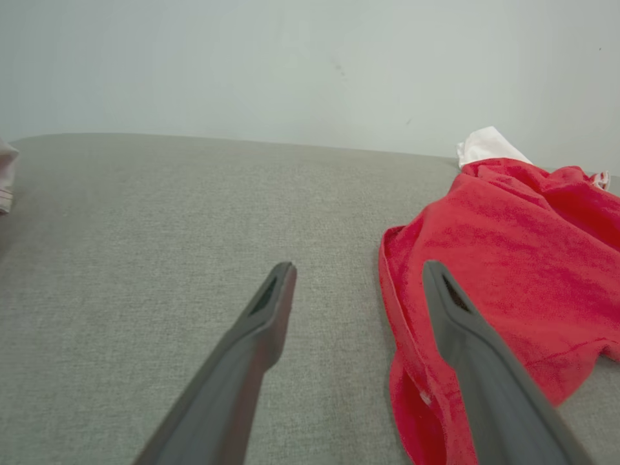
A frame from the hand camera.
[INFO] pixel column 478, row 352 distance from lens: 7 cm
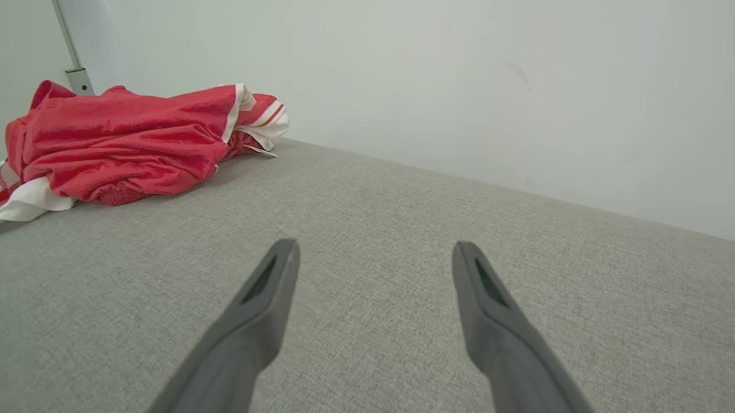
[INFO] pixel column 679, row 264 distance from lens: 26 cm
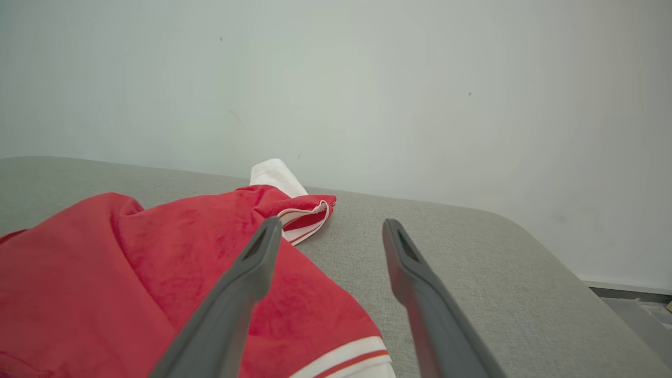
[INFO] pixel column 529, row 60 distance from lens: 52 cm
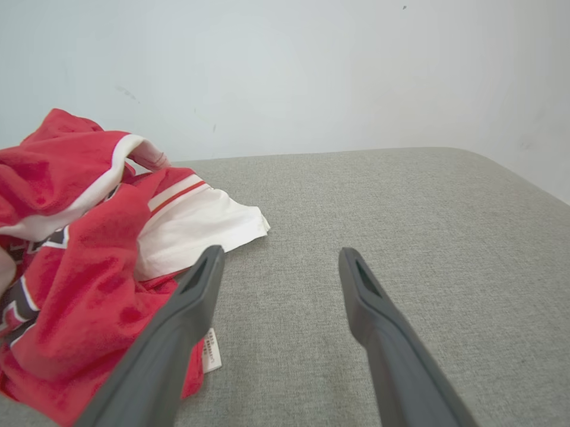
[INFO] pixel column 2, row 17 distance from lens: 48 cm
